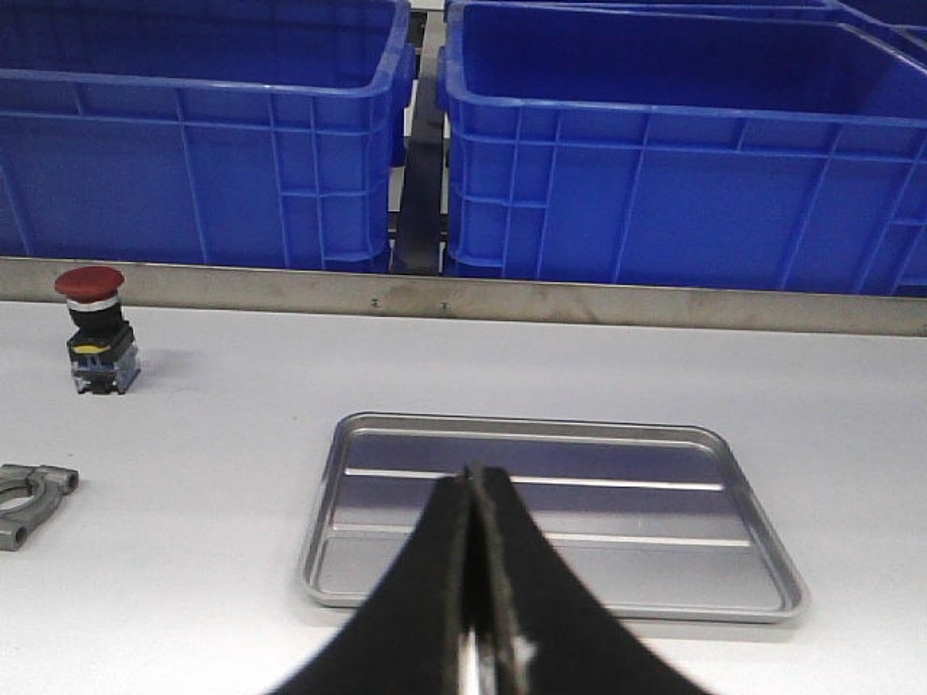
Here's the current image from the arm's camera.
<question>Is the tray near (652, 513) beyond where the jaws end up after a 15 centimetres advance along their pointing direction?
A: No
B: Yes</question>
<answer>B</answer>
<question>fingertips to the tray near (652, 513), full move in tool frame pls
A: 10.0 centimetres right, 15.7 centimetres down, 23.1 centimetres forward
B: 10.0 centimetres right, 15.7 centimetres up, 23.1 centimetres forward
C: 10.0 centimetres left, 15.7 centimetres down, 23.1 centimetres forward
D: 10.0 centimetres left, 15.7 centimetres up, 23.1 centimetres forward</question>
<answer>A</answer>
